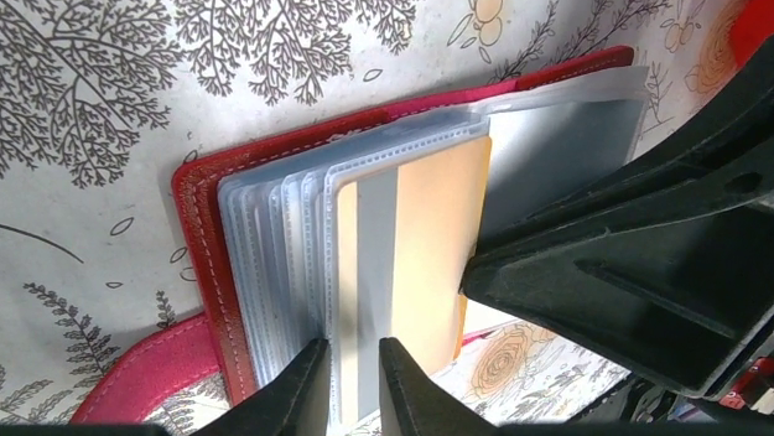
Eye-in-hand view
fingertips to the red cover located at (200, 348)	4.2 cm
